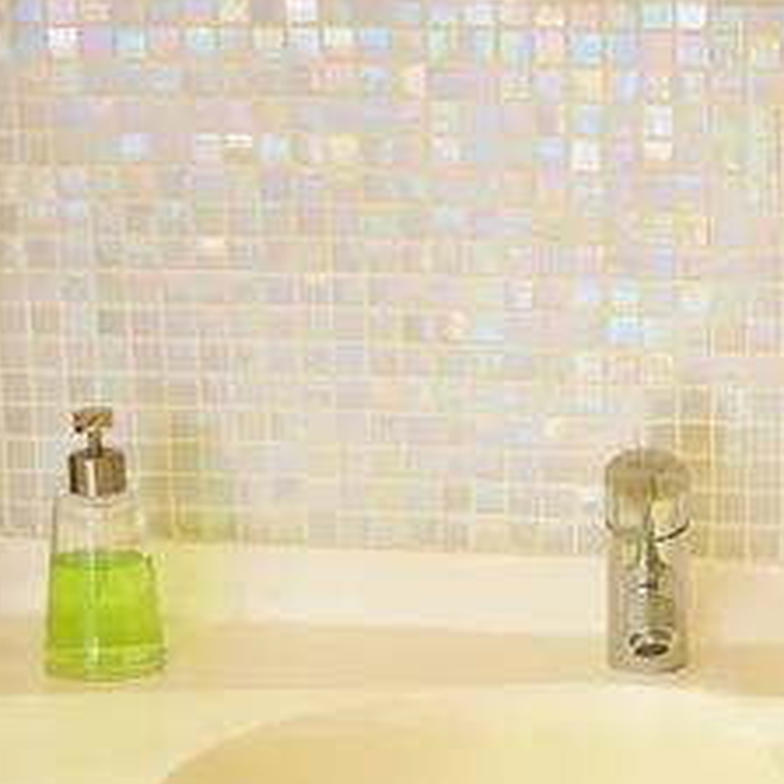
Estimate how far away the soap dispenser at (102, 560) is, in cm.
193.5
